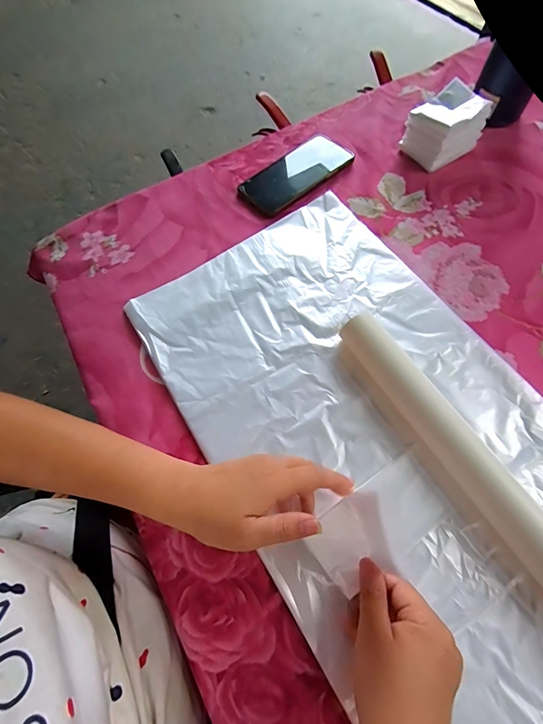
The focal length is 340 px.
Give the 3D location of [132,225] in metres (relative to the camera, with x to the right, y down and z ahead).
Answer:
(-0.191, -0.187, 0.467)

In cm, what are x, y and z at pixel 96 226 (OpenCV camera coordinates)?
(-23.9, -18.5, 46.4)

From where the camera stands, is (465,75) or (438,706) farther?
(465,75)

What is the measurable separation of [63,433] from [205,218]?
0.330 m

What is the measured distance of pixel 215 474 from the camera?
26.7 cm

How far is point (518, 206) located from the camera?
17.00 inches

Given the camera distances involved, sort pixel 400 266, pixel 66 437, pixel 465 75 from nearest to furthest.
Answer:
pixel 66 437 → pixel 400 266 → pixel 465 75

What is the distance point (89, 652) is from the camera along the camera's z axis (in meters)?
0.226

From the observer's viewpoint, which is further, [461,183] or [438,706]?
[461,183]

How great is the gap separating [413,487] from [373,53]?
0.742 meters

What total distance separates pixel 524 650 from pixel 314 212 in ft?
1.566

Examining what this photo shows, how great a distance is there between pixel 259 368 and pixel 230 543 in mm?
177

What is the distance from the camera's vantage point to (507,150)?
479 millimetres

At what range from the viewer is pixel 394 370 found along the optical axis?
341 mm

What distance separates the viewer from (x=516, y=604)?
0.893 feet

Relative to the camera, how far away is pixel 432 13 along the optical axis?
1.660 m

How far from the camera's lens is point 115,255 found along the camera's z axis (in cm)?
44.7

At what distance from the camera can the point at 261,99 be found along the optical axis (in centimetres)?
60.2

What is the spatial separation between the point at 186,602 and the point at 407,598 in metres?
0.182

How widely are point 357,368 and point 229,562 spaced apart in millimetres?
217

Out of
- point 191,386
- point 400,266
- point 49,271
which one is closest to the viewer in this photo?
point 191,386

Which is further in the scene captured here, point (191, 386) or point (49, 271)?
point (49, 271)

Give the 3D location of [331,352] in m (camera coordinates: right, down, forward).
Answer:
(0.065, -0.010, 0.367)
